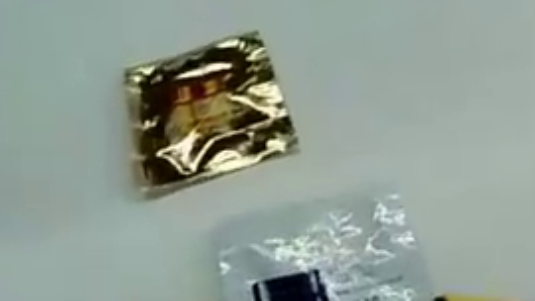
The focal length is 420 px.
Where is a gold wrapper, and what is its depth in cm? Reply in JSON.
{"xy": [211, 115], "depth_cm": 16.1}
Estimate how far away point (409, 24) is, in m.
0.184
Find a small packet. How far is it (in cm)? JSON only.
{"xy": [323, 280], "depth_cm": 12.7}
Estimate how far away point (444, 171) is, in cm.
14.6
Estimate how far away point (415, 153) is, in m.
0.150
